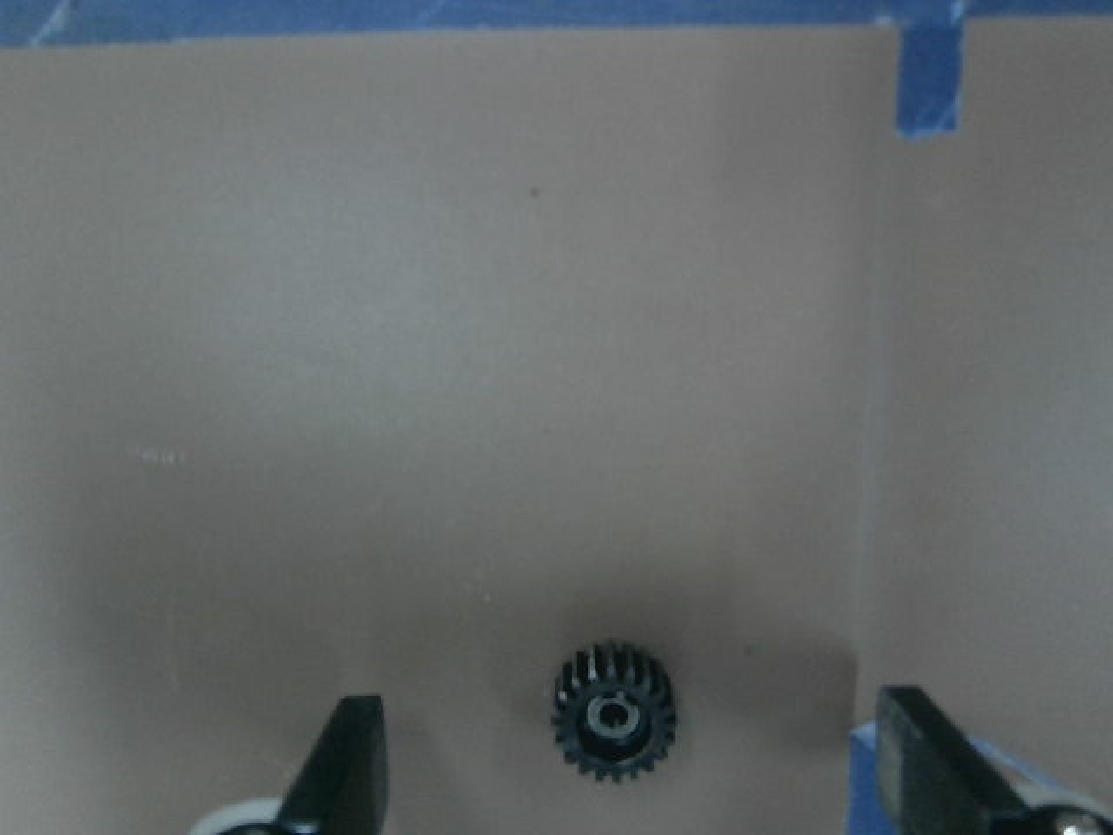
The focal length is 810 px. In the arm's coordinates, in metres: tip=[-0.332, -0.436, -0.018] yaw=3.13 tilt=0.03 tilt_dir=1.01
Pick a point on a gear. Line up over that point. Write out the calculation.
Gear: pixel (616, 712)
Going straight down, the gripper lands at: (623, 709)
Offset right in the image ≈ -0.002 m
Offset up in the image ≈ 0.008 m
Image right, in the arm's axes = (cos(yaw), sin(yaw)) = (cos(3.13), sin(3.13)) = (-1.000, 0.012)
Image up, in the arm's axes = (-sin(yaw), cos(yaw)) = (-0.012, -1.000)
Move = offset right · image right + offset up · image up = -0.002 · (-1.000, 0.012) + 0.008 · (-0.012, -1.000) = (0.002, -0.008) m
Goal = tip + move = (-0.332, -0.436) + (0.002, -0.008) = (-0.330, -0.444) m
Distance to move = √(0.002² + (-0.008)²) = 0.008 m
Lined up already (within 0.02 m)? 0.008 < 0.02, so yes
